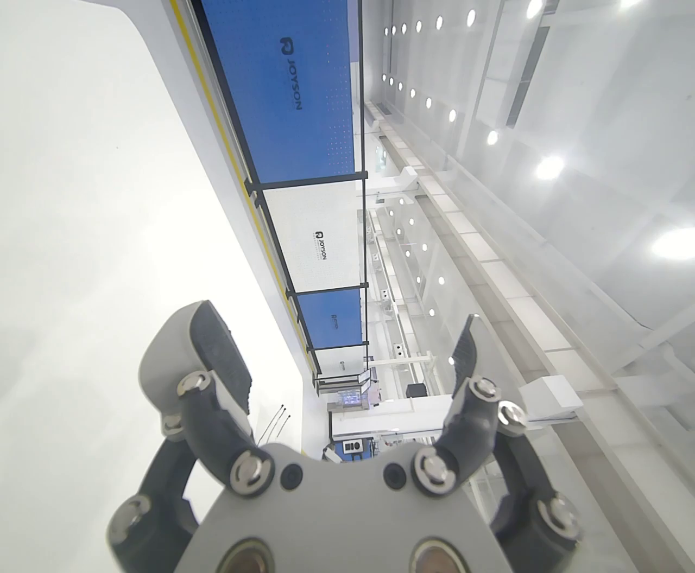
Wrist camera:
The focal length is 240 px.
<question>Please tell me the depth of the surface at (537, 342) as seen from the camera. Use metres. Digits only.</question>
<answer>2.92</answer>
<question>Please tell me the depth of the surface at (585, 382) as seen from the camera. Use metres. Digits only.</question>
<answer>2.60</answer>
<question>Please tell me the depth of the surface at (406, 260) as seen from the camera. Use metres. Digits only.</question>
<answer>5.93</answer>
<question>Please tell me the depth of the surface at (388, 107) as seen from the camera. Use metres. Digits only.</question>
<answer>6.81</answer>
<question>Please tell me the depth of the surface at (403, 185) as seen from the camera. Use metres. Digits only.</question>
<answer>5.24</answer>
